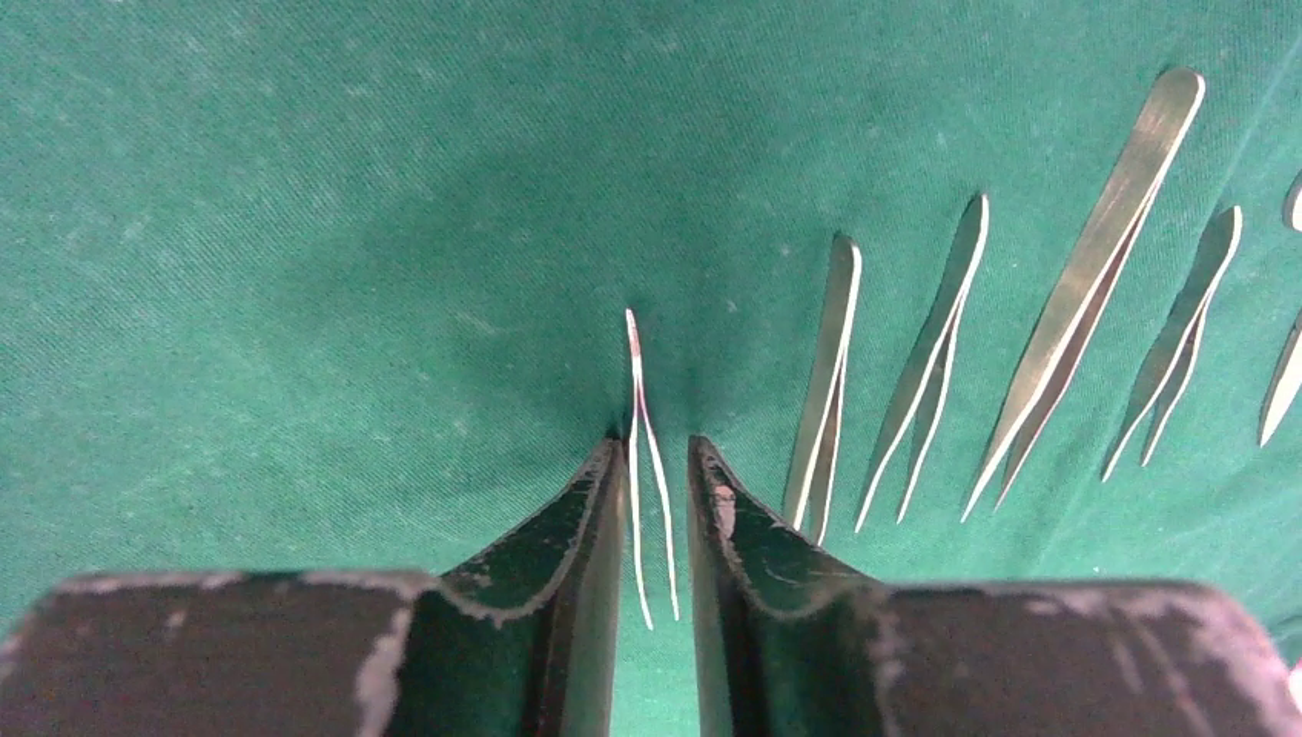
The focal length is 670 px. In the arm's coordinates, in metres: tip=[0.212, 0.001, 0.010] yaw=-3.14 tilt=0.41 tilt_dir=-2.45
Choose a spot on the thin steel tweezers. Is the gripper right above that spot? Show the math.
Thin steel tweezers: at (1173, 353)
Spot straight below the gripper: (651, 451)
Error right in the picture ≈ 0.158 m
Error up in the picture ≈ -0.006 m, ignoring height (the point only appears above the landing spot because of the viewpoint)
Picture right, in the arm's axes = (cos(yaw), sin(yaw)) = (cos(-3.14), sin(-3.14)) = (-1.000, -0.002)
Picture up, in the arm's axes = (-sin(yaw), cos(yaw)) = (0.002, -1.000)
Move = error right * picture right + error up * picture up = 0.158 * (-1.000, -0.002) + (-0.006) * (0.002, -1.000) = (-0.158, 0.006) m
Goal = tip + move = (0.212, 0.001) + (-0.158, 0.006) = (0.054, 0.007) m
Length of the move = sqrt((-0.158)^2 + 0.006^2) = 0.158 m
Lined up (within 0.02 m)? 0.158 >= 0.02, so no
